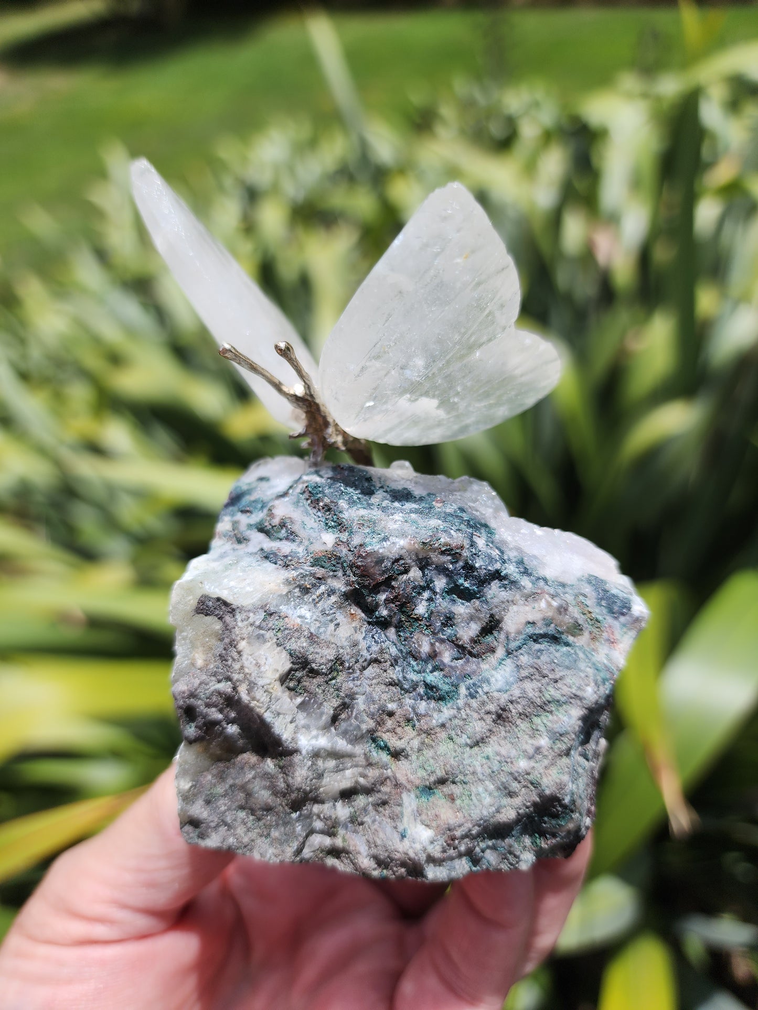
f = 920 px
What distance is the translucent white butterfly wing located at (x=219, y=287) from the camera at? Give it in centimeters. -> 18.5 cm
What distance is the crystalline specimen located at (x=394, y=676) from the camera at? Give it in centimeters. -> 17.0 cm
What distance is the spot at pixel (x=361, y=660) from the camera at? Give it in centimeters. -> 17.0 cm
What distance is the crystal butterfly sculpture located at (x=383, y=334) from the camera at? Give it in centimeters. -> 17.6 cm
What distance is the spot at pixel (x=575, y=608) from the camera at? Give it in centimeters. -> 17.0 cm
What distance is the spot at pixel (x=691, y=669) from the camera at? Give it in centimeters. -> 23.9 cm
